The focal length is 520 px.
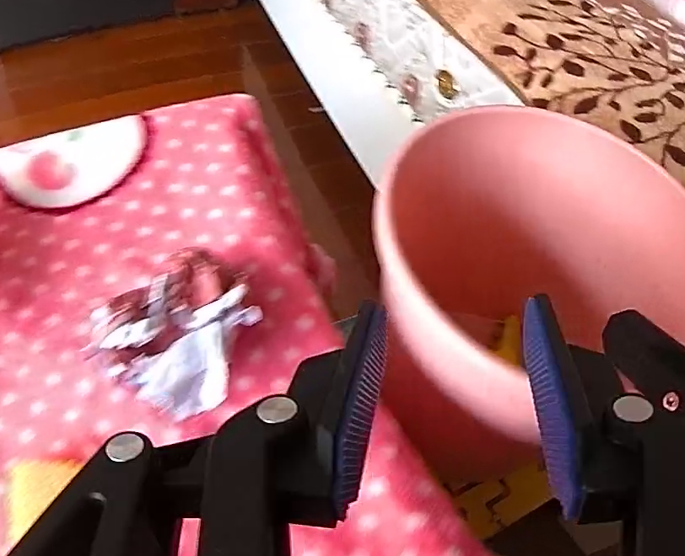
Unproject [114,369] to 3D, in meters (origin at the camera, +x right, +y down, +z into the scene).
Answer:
(-0.105, 0.045, 0.220)

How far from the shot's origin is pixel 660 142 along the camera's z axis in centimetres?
36.7

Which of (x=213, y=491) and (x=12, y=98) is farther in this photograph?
(x=12, y=98)

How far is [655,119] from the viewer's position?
1.252 ft

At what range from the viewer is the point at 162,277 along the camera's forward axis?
24.0 cm

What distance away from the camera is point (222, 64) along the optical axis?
3.943 ft

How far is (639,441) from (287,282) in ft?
0.705

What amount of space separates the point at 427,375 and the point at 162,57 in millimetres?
1212

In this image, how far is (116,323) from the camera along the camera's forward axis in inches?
8.38

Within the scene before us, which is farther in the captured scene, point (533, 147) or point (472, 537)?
point (533, 147)

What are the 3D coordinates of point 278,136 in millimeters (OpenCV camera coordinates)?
(-143, -300, 1092)

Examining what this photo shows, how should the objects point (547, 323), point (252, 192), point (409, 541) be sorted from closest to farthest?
point (547, 323) → point (409, 541) → point (252, 192)

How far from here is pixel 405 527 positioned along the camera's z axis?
7.91 inches

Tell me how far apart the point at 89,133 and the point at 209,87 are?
92.8 centimetres

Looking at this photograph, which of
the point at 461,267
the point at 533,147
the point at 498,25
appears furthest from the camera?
the point at 498,25

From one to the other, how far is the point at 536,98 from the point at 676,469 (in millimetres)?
447

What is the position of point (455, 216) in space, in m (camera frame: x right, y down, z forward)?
(0.083, -0.045, 0.374)

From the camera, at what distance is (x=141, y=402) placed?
0.760 ft

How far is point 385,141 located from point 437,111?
169 millimetres

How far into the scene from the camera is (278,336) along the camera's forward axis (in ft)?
0.829

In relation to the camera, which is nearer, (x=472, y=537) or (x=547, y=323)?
(x=547, y=323)

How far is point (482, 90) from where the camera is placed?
0.526 metres

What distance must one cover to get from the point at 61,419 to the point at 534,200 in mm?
357
